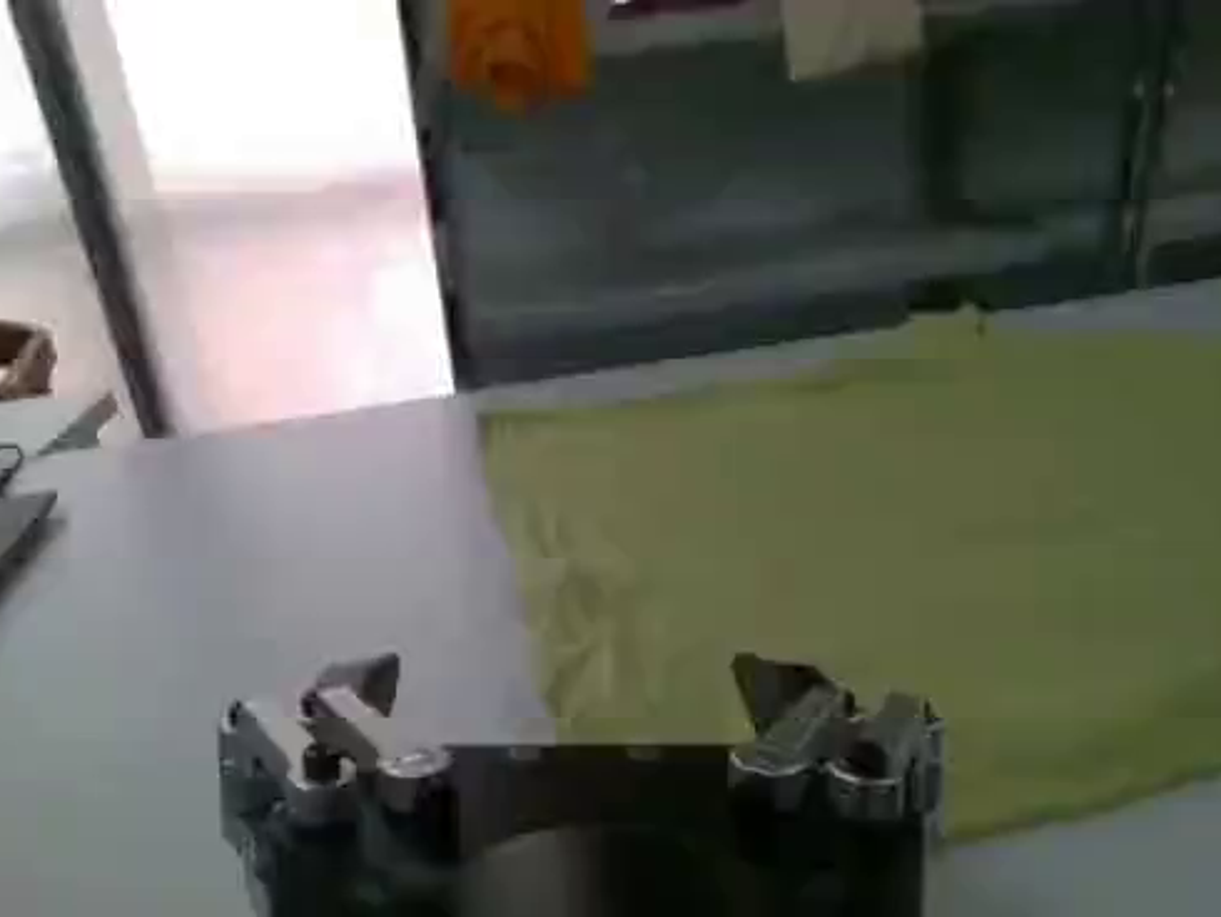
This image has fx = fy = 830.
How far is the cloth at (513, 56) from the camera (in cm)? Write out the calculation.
Actual span ~ 18.0 cm
Endpoints: (452, 56), (591, 56)
Span in the image = 591 - 452 = 139 px
Depth = focal length * actual span / span in the image = 830 * 18.0 / 139 = 107.5 cm
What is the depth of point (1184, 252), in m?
1.48
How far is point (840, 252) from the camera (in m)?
1.29
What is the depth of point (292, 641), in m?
0.37
